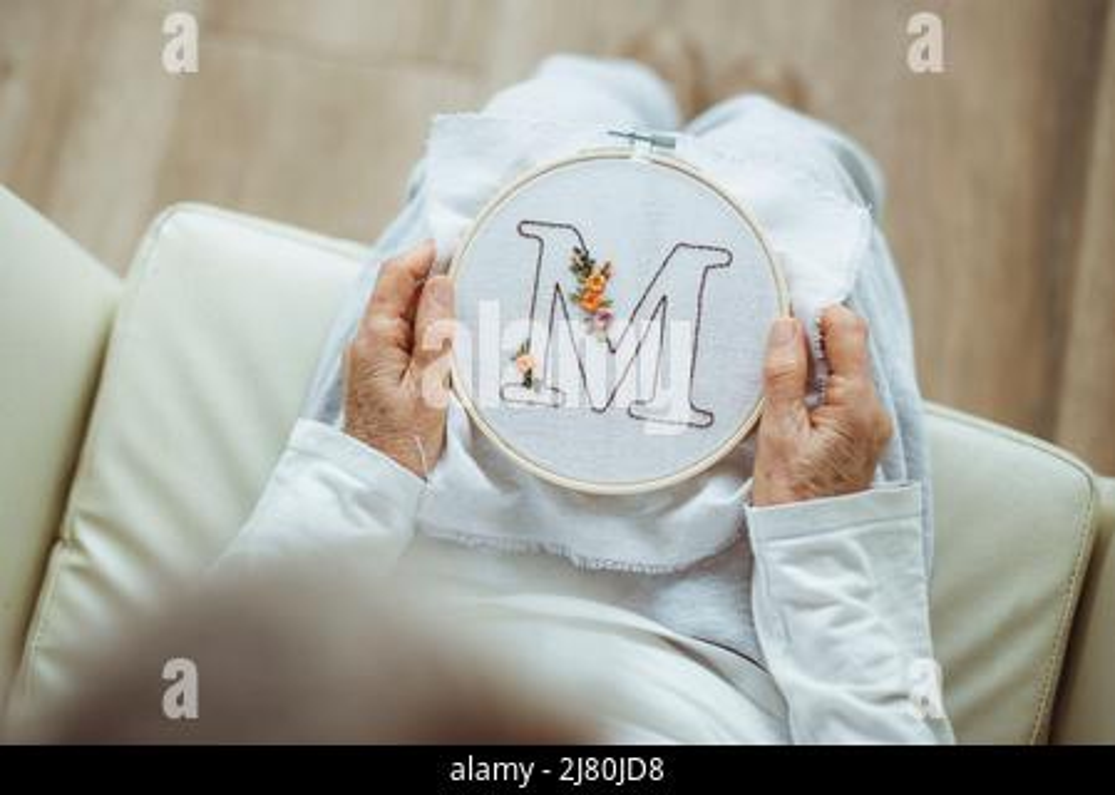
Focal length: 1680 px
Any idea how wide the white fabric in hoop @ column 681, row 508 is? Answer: around 25.7 cm
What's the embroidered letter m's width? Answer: around 10.2 cm
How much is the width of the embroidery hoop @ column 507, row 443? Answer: around 19.9 cm
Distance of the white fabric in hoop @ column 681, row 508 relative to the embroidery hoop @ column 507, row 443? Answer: around 10.8 cm
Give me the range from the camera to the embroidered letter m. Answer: around 97.6 cm
